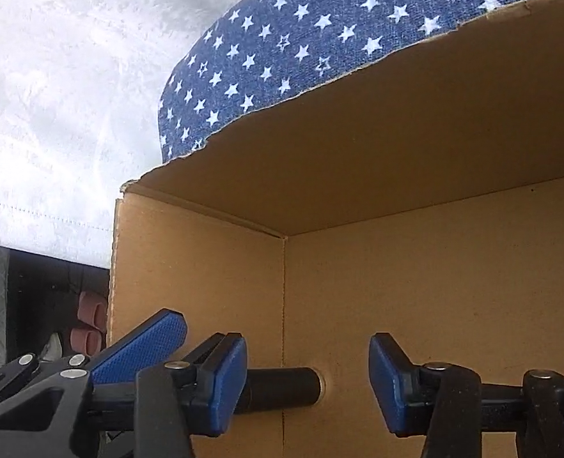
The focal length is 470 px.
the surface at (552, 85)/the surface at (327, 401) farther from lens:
surface at (327, 401)
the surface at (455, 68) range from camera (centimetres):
11.4
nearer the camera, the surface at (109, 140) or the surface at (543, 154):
surface at (543, 154)
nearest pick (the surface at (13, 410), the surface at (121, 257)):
surface at (13, 410)
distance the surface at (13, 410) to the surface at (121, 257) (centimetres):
14.2
